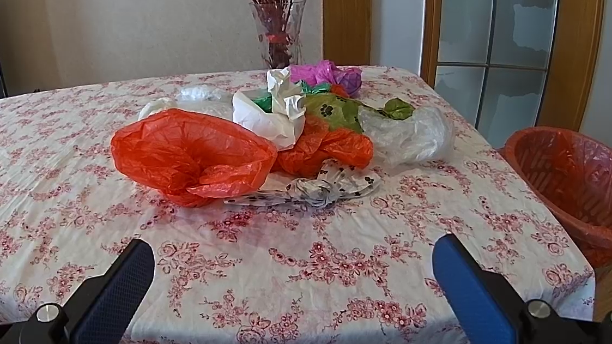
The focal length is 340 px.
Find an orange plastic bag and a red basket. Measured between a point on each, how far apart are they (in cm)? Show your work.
Orange plastic bag: at (193, 157), depth ≈ 31.0 cm
Red basket: at (563, 155), depth ≈ 45.4 cm
Offset in the image plane ≈ 57.0 cm
Depth offset = 45.4 - 31.0 = 14.4 cm
Distance = √(offset in the image plane² + depth offset²) = √(57.0² + 14.4²) = 58.8 cm
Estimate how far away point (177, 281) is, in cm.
23.4
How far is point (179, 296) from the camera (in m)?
0.222
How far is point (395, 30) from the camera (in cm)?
108.3
